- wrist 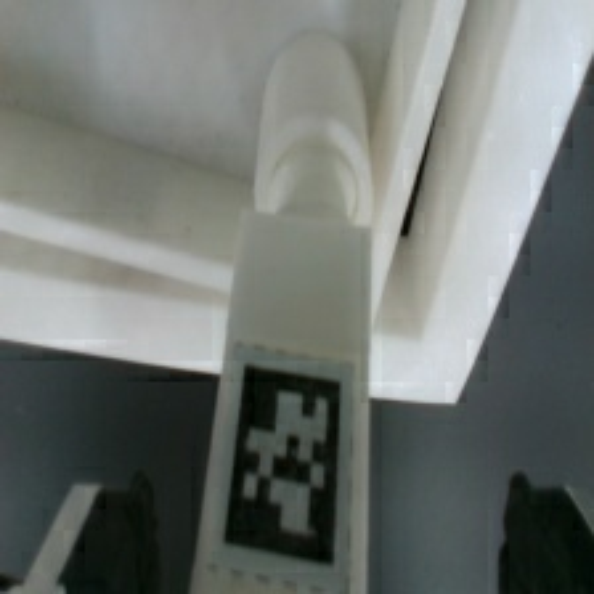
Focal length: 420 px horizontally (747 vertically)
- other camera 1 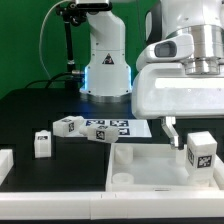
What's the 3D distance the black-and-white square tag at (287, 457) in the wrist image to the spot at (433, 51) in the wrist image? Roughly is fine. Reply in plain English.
The real-world distance between the black-and-white square tag at (287, 457) in the wrist image and the spot at (433, 51) in the wrist image is approximately 6cm.

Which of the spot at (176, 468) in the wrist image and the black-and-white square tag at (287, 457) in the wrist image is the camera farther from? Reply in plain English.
Comparing the spot at (176, 468) in the wrist image with the black-and-white square tag at (287, 457) in the wrist image, the object at greater depth is the spot at (176, 468) in the wrist image.

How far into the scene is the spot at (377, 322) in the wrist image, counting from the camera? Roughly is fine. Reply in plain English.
The depth of the spot at (377, 322) in the wrist image is 13cm.

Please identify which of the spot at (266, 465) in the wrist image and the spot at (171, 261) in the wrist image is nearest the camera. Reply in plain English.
Looking at the spot at (266, 465) in the wrist image and the spot at (171, 261) in the wrist image, what sits nearer the lens is the spot at (266, 465) in the wrist image.

